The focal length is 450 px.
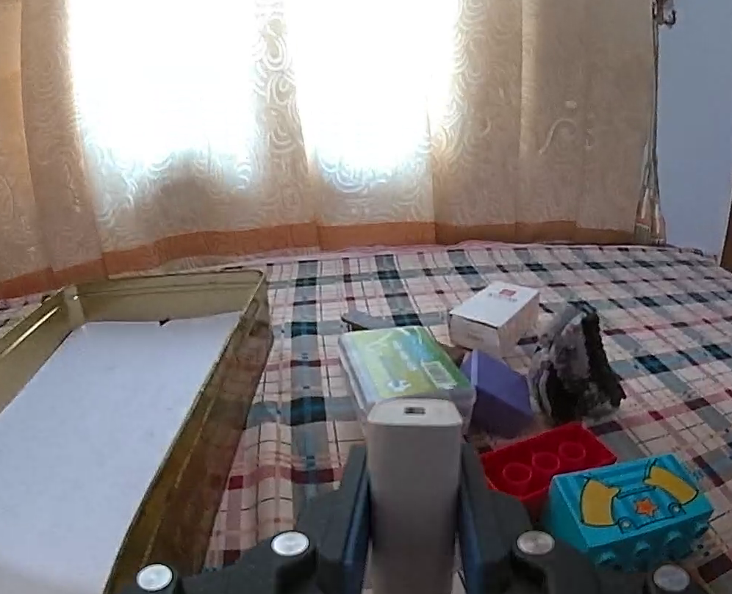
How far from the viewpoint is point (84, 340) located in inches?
12.92

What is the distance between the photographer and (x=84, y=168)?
43.7 cm

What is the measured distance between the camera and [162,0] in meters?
0.384

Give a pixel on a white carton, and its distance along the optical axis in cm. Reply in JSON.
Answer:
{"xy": [494, 317], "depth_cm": 30.3}

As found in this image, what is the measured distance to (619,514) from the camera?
0.133 meters

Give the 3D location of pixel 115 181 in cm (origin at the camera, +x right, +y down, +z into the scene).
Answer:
(-29.4, -14.0, 45.7)

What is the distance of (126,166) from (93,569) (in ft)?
1.455

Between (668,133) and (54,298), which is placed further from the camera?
(668,133)

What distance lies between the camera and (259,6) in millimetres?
398

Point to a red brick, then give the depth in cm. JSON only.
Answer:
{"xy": [547, 457], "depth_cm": 18.1}

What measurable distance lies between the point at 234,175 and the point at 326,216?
0.121 meters

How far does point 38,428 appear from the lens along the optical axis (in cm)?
22.7

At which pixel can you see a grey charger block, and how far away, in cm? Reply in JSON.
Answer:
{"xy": [413, 490], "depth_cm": 9.3}

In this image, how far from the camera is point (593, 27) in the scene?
1.460 ft

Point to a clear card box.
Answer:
(404, 368)

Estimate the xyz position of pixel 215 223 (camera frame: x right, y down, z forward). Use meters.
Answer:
(-0.183, -0.091, 0.522)

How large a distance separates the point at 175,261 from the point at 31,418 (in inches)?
12.28

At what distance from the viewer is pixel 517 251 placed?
520mm

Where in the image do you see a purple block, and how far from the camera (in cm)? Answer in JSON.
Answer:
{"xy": [496, 394], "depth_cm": 21.9}

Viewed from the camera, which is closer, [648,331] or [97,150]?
[648,331]

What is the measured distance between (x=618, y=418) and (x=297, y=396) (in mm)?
197

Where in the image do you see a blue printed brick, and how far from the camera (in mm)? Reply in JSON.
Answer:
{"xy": [632, 512], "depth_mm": 132}

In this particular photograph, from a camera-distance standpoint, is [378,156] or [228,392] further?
[378,156]
